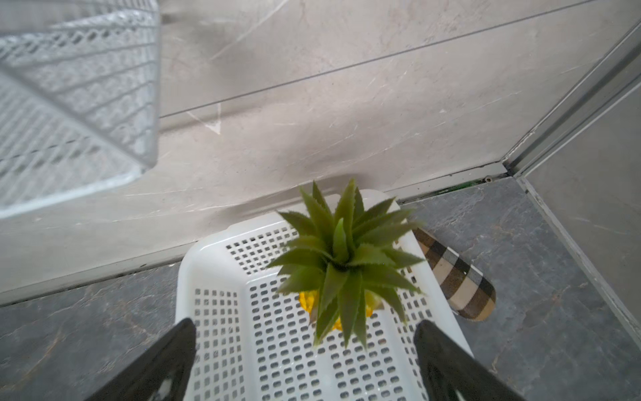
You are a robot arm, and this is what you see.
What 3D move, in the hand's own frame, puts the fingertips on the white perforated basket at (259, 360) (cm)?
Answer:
6.8 centimetres to the left, 22.3 centimetres down, 11.6 centimetres forward
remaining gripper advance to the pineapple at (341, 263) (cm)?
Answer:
5.2 centimetres
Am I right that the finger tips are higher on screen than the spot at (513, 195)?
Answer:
no
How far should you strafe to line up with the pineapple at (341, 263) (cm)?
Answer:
2.0 centimetres to the right
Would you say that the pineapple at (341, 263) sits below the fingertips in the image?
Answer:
no
